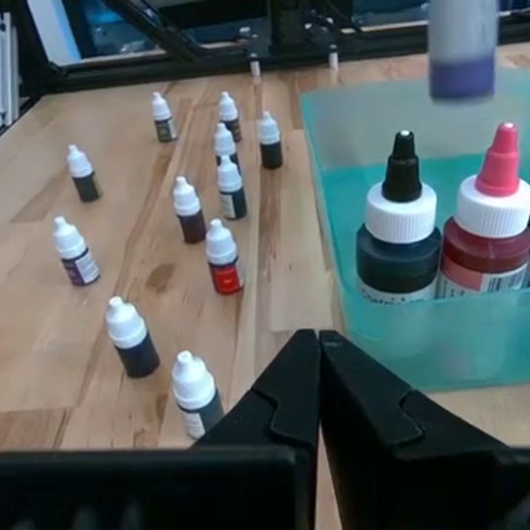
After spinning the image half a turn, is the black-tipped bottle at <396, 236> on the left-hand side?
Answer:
Yes
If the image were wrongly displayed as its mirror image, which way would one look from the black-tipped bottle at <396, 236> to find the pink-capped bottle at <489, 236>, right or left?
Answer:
Left
